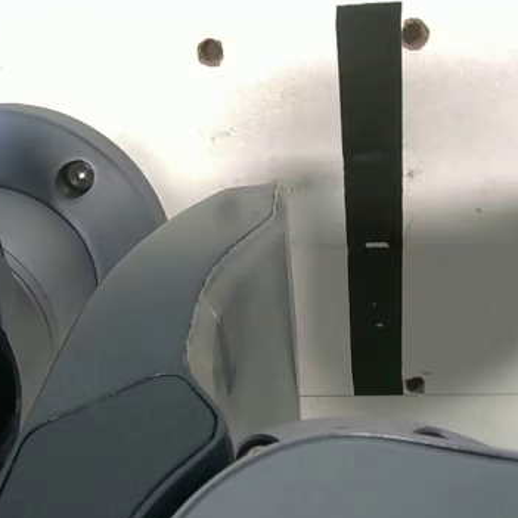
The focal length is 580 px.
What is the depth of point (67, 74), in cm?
19.2
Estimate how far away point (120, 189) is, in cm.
19.7
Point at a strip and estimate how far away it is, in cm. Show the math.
Position in the image: (371, 185)
Edges: (344, 198), (402, 198)
Apparent span = 402 - 344 = 58 px
Real span ≈ 2.0 cm
Distance from the camera = focal length * real span / apparent span = 580 * 2.0 / 58 = 20.0 cm
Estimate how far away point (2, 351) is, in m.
0.14
